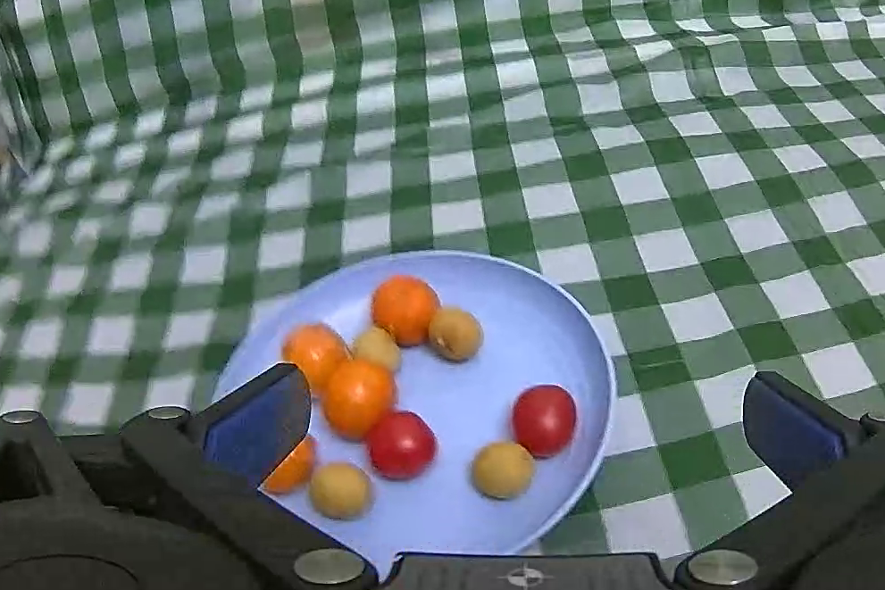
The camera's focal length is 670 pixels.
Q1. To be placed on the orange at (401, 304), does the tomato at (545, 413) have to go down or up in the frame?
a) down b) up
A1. b

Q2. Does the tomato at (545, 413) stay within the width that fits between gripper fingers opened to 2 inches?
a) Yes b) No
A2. a

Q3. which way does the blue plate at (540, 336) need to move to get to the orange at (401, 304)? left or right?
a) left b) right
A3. a

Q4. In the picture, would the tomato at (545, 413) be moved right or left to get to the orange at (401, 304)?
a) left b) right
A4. a

